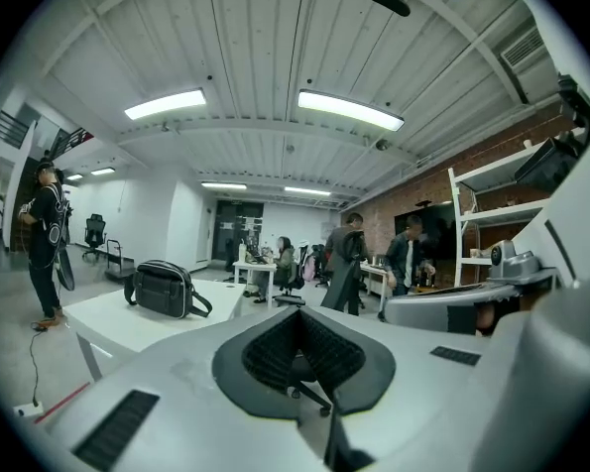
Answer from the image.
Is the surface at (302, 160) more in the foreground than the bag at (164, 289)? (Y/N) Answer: N
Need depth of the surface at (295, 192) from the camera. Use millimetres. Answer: Close to 4412 millimetres.
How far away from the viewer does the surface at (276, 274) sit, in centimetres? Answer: Somewhere near 244.5 centimetres.
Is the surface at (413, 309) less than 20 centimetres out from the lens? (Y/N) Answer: Y
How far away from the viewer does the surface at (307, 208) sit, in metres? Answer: Somewhere near 5.094 metres.
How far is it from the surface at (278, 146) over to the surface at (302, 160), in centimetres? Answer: Best guess: 63.9 centimetres.
